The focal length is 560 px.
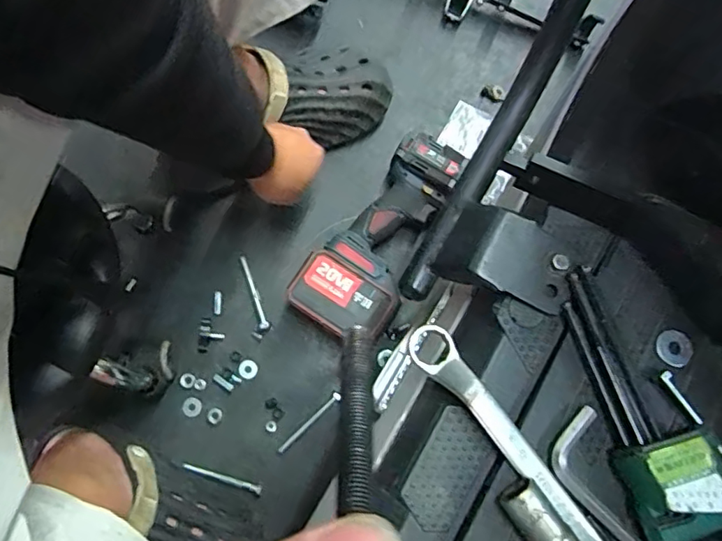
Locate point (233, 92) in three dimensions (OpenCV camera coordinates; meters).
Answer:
(-0.094, -0.132, 0.411)

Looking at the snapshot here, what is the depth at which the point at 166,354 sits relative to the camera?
644 millimetres

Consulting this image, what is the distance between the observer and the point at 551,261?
34.4 centimetres

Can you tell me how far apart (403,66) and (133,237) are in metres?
0.420

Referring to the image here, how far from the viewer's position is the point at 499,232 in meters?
0.349

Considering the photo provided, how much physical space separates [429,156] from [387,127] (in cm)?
10.0

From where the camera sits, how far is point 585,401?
0.322 metres

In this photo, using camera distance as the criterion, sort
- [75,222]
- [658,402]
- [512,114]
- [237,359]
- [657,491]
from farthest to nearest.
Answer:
[237,359] > [75,222] > [512,114] > [658,402] > [657,491]

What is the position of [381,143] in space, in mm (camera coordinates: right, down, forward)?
(27, -168, 740)

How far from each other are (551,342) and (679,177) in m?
0.138

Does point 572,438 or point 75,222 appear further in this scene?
point 75,222

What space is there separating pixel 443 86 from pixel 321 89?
0.188m

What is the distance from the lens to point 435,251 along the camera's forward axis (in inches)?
14.59

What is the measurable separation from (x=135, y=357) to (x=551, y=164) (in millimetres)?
490

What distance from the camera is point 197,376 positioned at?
665mm

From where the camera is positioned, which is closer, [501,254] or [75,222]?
[501,254]

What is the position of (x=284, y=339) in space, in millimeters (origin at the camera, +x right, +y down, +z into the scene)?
(-92, 84, 673)

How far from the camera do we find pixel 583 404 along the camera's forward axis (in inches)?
12.66

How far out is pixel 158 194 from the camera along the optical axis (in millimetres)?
674

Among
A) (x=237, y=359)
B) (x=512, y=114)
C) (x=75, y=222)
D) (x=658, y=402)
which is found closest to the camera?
(x=658, y=402)

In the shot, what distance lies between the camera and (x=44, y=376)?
1.554ft

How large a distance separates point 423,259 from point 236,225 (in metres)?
0.392
